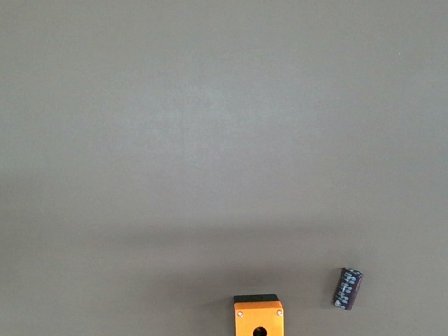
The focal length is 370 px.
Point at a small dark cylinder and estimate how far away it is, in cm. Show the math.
Pixel: (347, 287)
Opposite edges: (339, 308), (354, 269)
Apparent size = sqrt((354 - 339)^2 + (308 - 269)^2) = 42 px
Real size: about 6.6 cm
Distance from the camera = focal length * real size / apparent size = 370 * 6.6 / 42 = 58.1 cm
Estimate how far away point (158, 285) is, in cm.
59.8
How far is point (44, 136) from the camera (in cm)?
56.3
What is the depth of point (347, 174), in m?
0.57
